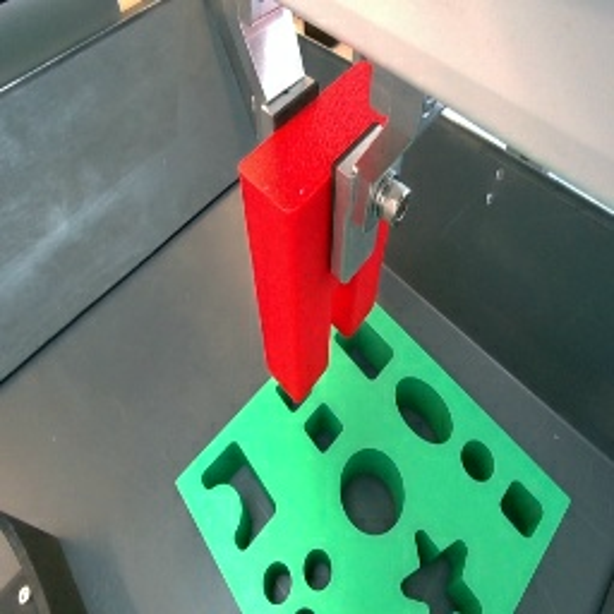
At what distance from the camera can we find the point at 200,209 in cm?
53.7

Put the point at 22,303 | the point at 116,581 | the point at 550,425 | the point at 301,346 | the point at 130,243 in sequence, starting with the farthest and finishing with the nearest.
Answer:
the point at 130,243
the point at 22,303
the point at 550,425
the point at 116,581
the point at 301,346

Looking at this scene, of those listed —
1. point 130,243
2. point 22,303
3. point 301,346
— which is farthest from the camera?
point 130,243

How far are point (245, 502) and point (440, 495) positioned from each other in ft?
0.569

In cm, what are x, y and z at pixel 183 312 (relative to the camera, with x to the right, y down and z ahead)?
(-14.1, 0.6, 45.4)

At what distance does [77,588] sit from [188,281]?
0.863 feet

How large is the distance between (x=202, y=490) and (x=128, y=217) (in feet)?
0.995

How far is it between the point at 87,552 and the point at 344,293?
1.053 ft

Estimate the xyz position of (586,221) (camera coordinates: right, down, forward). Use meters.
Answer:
(0.209, -0.047, 0.271)

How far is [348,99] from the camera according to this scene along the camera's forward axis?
138mm

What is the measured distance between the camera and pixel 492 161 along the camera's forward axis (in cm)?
30.4

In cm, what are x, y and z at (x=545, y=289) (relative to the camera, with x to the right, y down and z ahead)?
(21.1, -1.2, 31.9)

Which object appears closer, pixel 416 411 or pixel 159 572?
pixel 159 572

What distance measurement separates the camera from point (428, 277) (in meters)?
0.419

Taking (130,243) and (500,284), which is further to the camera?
(130,243)

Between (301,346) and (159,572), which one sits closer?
(301,346)

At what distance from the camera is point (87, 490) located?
14.39 inches

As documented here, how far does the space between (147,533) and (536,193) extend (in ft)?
1.313

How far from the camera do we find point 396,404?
1.208 ft

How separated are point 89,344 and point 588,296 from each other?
50.2 centimetres

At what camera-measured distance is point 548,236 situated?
0.297 m

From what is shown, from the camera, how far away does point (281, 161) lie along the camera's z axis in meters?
0.126

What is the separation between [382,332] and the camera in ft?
1.211
